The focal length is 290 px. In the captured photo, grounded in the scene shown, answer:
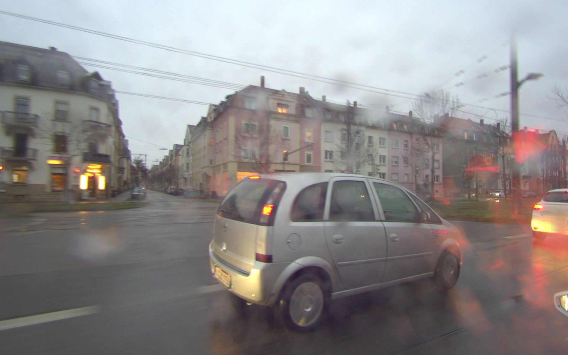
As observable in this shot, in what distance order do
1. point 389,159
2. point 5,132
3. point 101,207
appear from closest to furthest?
1. point 101,207
2. point 5,132
3. point 389,159

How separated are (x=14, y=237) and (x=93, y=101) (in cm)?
3336

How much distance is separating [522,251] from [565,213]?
138cm

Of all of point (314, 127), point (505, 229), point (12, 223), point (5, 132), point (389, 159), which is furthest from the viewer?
point (389, 159)

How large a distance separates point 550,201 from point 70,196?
33.4 metres

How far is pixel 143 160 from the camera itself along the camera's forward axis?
61.6 metres

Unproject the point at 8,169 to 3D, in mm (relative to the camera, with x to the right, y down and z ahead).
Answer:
(-28450, -966, 29795)

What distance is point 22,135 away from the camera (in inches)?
1360

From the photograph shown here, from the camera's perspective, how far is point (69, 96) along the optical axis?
32.2 meters

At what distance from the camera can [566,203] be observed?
7.44 m

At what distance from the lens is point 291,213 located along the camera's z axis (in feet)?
9.83

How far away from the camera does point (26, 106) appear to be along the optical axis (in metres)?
31.0

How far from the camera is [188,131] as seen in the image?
238 ft

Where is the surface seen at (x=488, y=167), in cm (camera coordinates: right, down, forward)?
(1173, -66, 1686)

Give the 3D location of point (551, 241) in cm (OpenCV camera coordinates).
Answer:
(696, 156, 764)

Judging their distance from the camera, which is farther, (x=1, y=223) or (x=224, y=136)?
(x=224, y=136)

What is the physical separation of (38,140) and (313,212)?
38.8 metres

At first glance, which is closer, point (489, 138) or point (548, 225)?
point (548, 225)

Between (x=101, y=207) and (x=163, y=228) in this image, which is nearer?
(x=163, y=228)

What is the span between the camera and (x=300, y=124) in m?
45.7

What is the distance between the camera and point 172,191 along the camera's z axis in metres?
64.8

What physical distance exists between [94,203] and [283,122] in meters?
26.6

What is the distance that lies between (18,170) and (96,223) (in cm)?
3610
